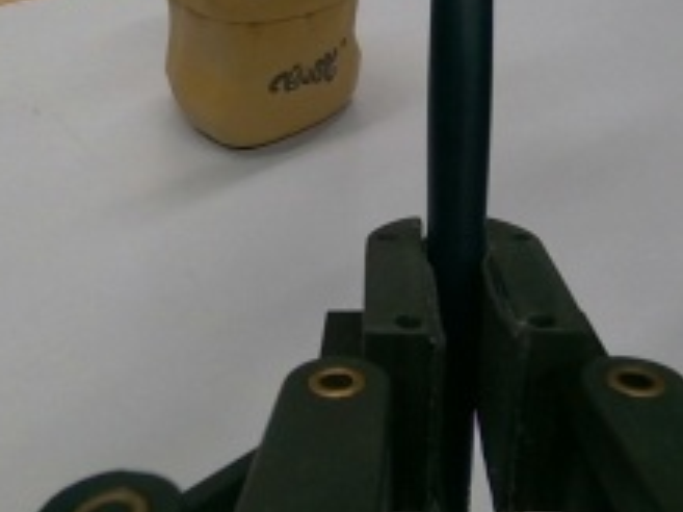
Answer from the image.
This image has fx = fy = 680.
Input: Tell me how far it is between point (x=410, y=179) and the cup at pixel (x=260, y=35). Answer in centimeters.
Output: 8 cm
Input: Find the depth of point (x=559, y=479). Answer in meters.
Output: 0.07 m
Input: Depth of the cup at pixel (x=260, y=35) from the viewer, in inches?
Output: 10 in
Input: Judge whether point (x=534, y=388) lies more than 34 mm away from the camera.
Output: yep
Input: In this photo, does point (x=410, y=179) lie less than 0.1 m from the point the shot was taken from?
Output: nope
